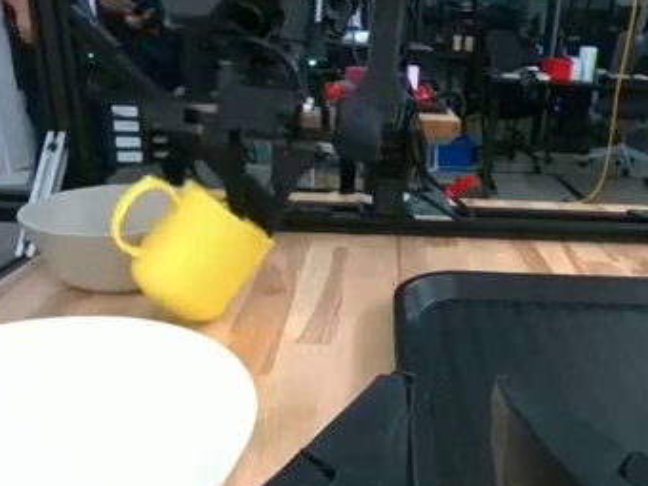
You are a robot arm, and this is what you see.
(1) Relative to my fingertips, how far to the side is the mug at column 195, row 248?
Solution: Maybe 16.9 centimeters to the left.
(2) how much further does the gripper need to advance to be level with the mug at column 195, row 248
Solution: Still 35.5 centimeters.
